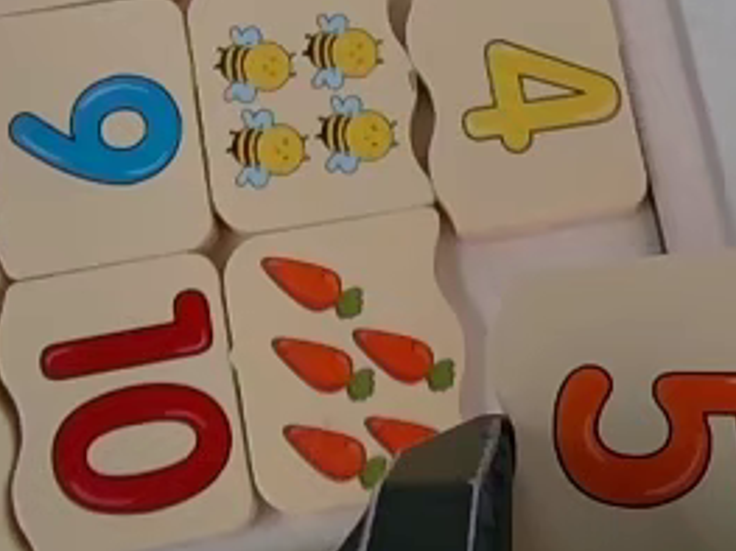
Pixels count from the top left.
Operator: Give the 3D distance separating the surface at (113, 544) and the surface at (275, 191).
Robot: ~5 cm.
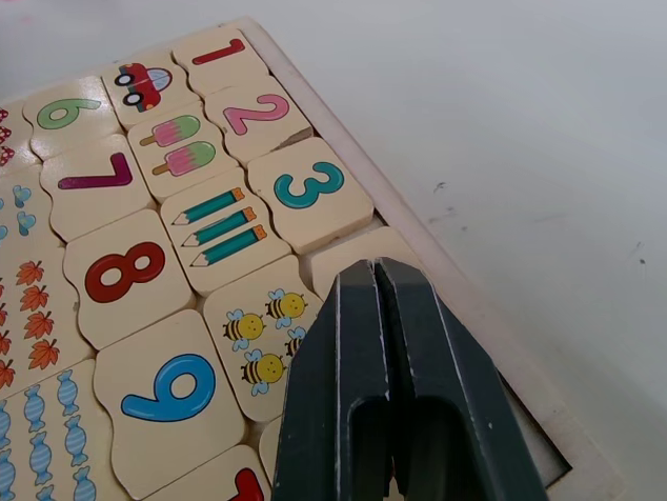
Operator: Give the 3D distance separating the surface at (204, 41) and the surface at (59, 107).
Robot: ~6 cm.
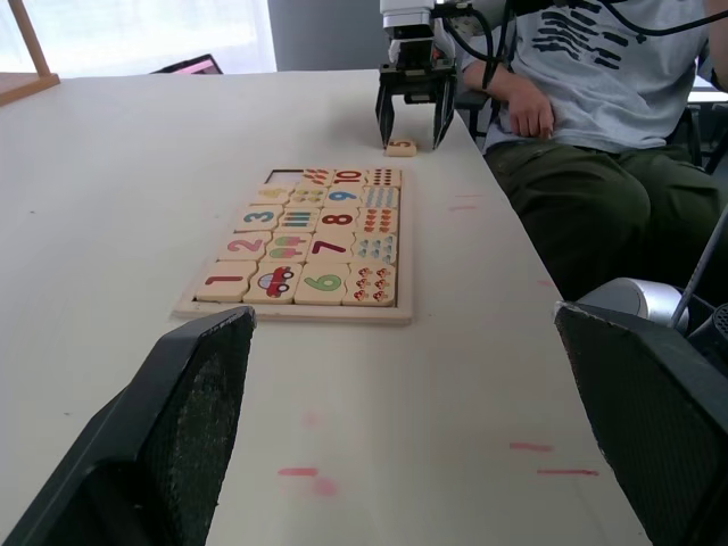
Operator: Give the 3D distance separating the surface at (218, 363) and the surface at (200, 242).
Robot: ~25 cm.
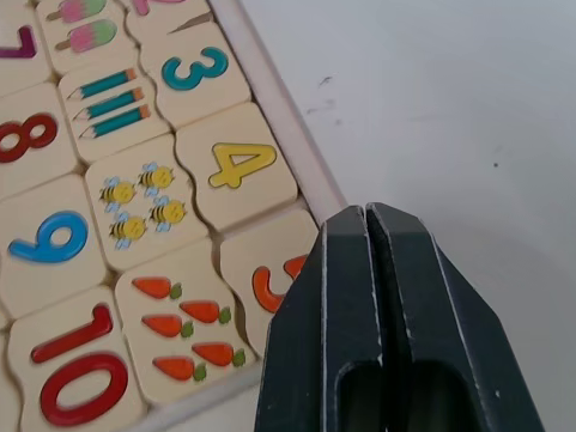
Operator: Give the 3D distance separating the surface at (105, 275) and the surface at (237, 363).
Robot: ~4 cm.
